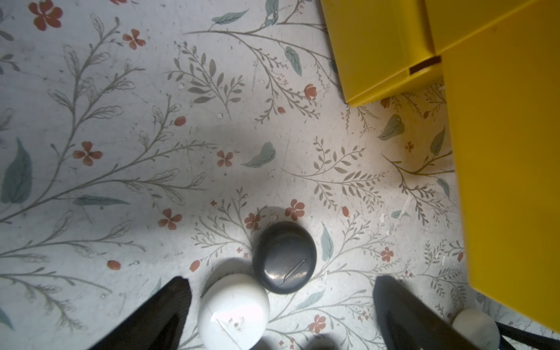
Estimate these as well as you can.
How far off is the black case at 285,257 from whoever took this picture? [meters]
around 0.139 m
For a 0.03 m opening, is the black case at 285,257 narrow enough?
no
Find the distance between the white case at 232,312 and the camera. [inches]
around 5.1 in
